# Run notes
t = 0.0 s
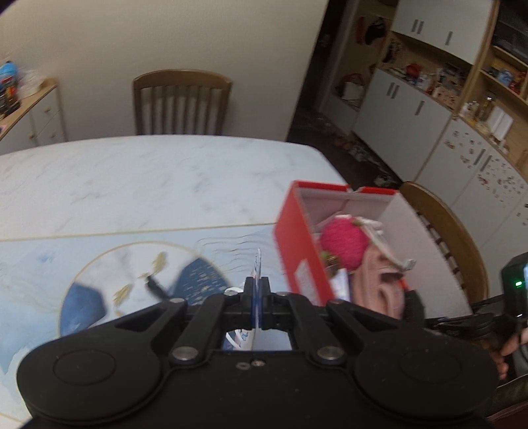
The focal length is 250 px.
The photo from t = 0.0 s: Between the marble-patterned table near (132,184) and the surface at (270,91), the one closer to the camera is the marble-patterned table near (132,184).
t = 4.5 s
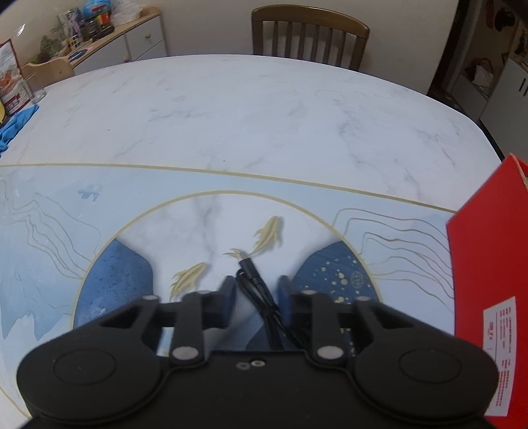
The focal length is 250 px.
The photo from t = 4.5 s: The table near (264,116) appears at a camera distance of 25.7 cm.
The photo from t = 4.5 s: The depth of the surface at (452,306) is 14.8 cm.
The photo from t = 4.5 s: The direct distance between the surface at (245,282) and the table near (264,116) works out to 18.8 cm.
